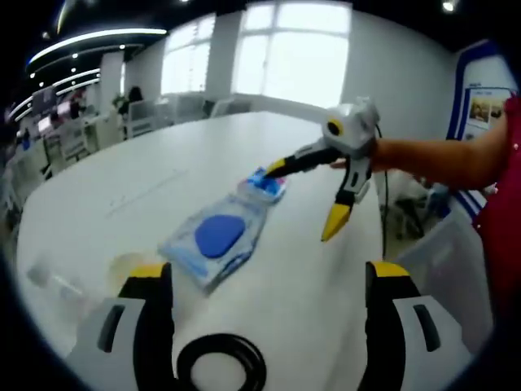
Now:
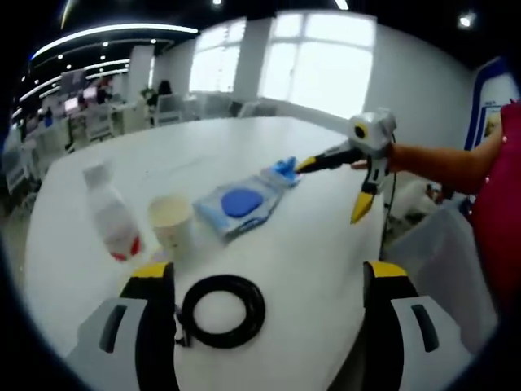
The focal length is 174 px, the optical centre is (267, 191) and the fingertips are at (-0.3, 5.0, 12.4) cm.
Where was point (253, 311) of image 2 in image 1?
[253, 369]
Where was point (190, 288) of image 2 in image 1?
[181, 352]
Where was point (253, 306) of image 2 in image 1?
[252, 365]
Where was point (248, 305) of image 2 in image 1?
[247, 365]
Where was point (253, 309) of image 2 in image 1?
[253, 368]
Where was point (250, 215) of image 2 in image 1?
[231, 252]
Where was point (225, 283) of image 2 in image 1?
[216, 344]
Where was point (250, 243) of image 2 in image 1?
[235, 286]
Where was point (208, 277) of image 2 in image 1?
[197, 339]
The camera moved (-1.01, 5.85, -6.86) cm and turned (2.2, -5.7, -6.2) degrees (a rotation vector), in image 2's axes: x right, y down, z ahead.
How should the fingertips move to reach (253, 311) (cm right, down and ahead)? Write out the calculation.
In image 1: (253, 369)
Lens distortion: too large to triangulate
Depth by eye ≈ 17.8 cm
Right of the camera ≈ -1.8 cm
Down from the camera ≈ 14.9 cm
Offset = (right, down, depth) − fingertips = (-1.8, 14.9, 17.8) − (-0.3, 5.0, 12.4) = (-1.5, 9.9, 5.4) cm
Between the fingers? no
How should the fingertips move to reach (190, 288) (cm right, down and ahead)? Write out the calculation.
In image 1: (181, 352)
Lens distortion: too large to triangulate
Depth by eye ≈ 18.9 cm
Right of the camera ≈ -10.3 cm
Down from the camera ≈ 13.0 cm
Offset = (right, down, depth) − fingertips = (-10.3, 13.0, 18.9) − (-0.3, 5.0, 12.4) = (-10.0, 8.0, 6.5) cm
Between the fingers? no
